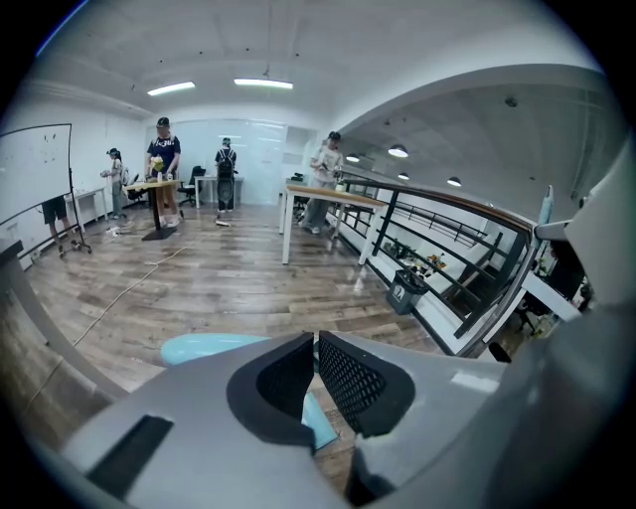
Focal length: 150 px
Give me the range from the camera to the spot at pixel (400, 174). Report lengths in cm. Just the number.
612.7

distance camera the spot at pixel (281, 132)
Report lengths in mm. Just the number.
3421

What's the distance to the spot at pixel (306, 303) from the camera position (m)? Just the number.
1.081

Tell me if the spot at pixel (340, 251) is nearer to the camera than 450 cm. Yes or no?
Yes

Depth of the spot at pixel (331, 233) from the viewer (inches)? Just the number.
106.9

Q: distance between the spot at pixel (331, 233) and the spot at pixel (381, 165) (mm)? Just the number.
5709

